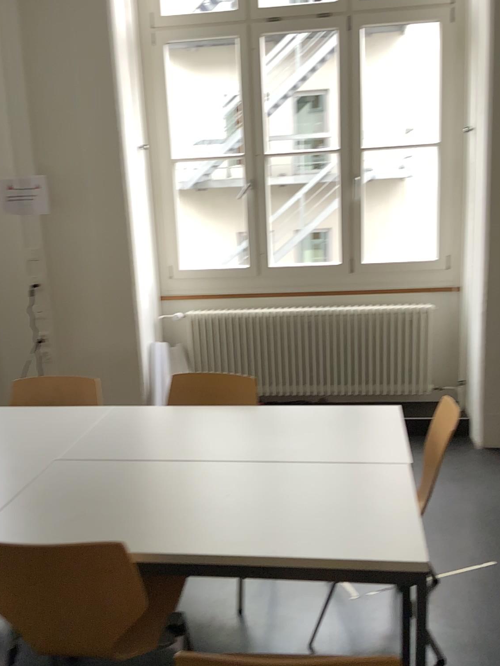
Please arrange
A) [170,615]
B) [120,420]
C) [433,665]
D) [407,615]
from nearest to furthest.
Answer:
[407,615] → [170,615] → [433,665] → [120,420]

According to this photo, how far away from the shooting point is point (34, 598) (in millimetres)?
1818

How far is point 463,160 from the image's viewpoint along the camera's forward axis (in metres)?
4.44

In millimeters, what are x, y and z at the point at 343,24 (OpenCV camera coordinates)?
(582, -1916, 4419)

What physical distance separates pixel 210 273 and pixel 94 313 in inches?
34.6

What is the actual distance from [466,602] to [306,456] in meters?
0.97

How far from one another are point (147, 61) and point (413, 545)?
373cm

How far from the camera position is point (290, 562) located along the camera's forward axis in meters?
1.71

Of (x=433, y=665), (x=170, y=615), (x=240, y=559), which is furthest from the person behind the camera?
(x=433, y=665)

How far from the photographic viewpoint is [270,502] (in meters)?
2.02

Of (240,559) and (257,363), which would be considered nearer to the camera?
(240,559)

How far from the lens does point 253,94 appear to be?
15.0ft

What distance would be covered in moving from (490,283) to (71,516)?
2931 mm

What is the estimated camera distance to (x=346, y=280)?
4773 millimetres

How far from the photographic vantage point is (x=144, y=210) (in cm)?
455

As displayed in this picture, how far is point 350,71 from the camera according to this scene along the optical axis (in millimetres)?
4486

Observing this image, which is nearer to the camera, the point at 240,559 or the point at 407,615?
the point at 407,615

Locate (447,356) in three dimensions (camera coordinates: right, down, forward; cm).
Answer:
(133, 16, 479)

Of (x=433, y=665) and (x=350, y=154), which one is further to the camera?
(x=350, y=154)

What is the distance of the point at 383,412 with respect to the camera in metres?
2.68

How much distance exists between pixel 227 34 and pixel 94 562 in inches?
148

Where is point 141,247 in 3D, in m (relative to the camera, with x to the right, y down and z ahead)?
(-0.69, -0.54, 4.48)

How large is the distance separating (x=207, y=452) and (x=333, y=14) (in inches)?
125
